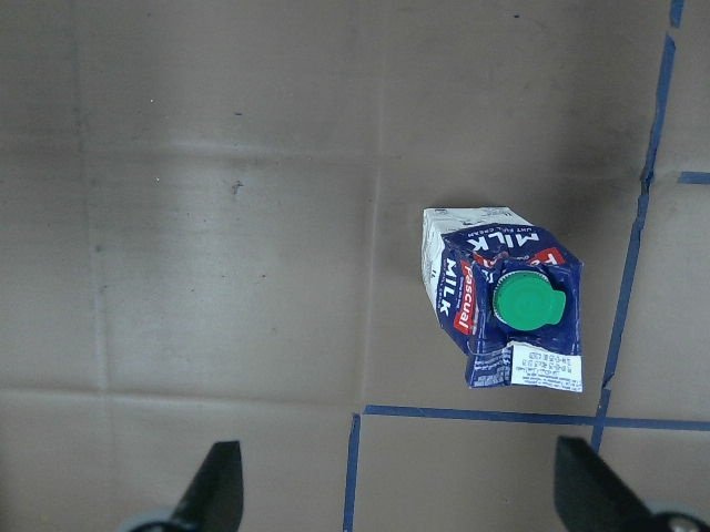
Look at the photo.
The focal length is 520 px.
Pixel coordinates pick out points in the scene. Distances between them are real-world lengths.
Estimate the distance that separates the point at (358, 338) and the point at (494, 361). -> Approximately 20.8 cm.
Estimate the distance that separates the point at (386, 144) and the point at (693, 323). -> Approximately 32.8 cm.
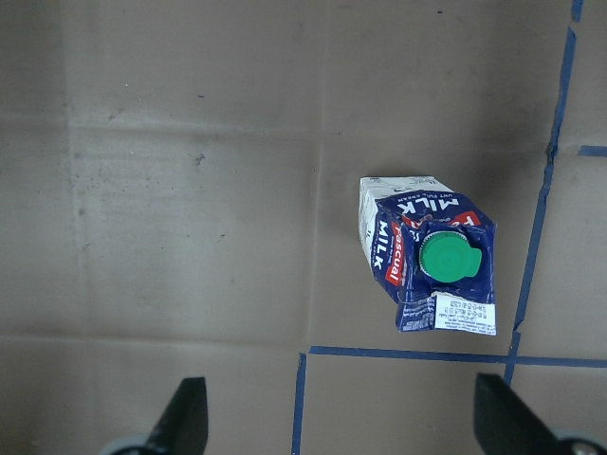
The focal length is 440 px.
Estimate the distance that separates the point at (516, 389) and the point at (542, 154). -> Approximately 27.0 cm.
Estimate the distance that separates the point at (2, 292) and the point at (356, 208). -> Approximately 39.9 cm.
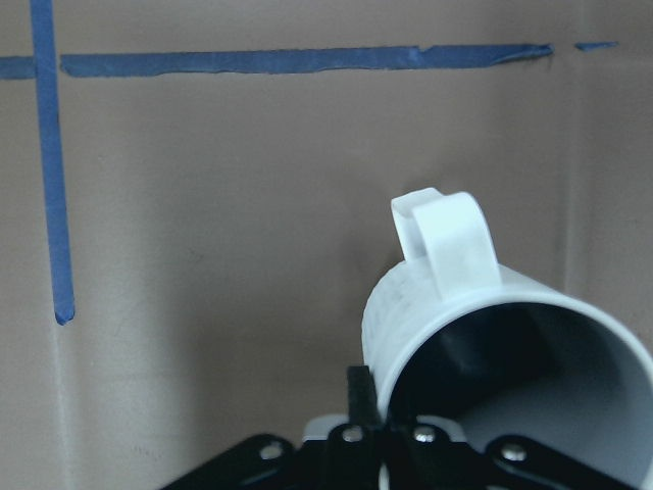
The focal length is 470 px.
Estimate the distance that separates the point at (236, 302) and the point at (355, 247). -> Approximately 6.1 cm.
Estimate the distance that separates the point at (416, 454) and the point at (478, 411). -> Approximately 11.3 cm.
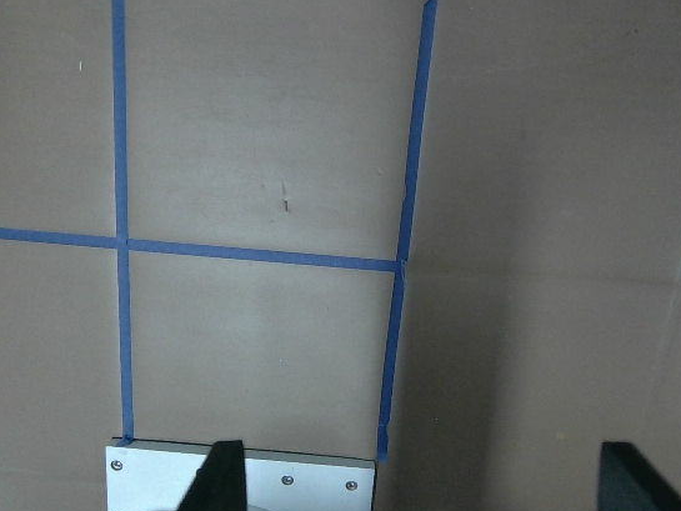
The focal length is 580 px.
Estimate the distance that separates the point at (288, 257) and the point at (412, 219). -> Approximately 11.2 cm.
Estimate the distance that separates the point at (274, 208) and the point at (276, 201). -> Approximately 0.6 cm.
